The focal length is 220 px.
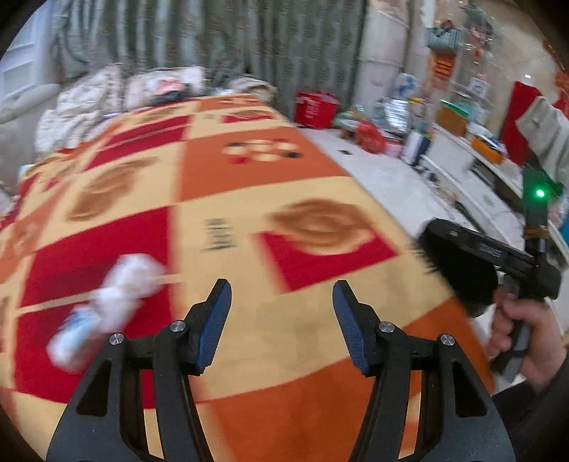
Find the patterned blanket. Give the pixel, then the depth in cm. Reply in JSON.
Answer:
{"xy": [270, 198], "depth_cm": 31.6}

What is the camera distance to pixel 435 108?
4.587 feet

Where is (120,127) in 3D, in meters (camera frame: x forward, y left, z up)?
(0.592, 0.608, 0.396)

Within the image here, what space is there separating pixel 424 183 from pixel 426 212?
438 millimetres

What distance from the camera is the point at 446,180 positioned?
1.34 meters

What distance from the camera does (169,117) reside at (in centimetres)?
61.9

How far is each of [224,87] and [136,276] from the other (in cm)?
158.9

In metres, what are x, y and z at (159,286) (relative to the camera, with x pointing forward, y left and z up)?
(0.202, 0.129, -0.057)

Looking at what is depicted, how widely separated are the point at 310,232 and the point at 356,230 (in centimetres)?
6.5

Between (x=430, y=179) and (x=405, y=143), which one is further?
(x=405, y=143)

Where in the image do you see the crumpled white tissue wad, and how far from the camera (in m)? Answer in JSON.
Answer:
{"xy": [120, 284], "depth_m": 0.162}

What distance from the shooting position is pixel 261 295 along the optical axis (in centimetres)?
20.8

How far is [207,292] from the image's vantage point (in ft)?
0.68

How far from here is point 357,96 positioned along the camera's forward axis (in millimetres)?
1947

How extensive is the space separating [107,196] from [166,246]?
205 mm

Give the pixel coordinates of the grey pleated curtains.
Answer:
(213, 36)

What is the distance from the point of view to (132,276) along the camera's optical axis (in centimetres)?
17.2

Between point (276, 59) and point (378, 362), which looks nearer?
point (378, 362)

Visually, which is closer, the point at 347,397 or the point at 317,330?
the point at 347,397

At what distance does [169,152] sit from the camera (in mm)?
416
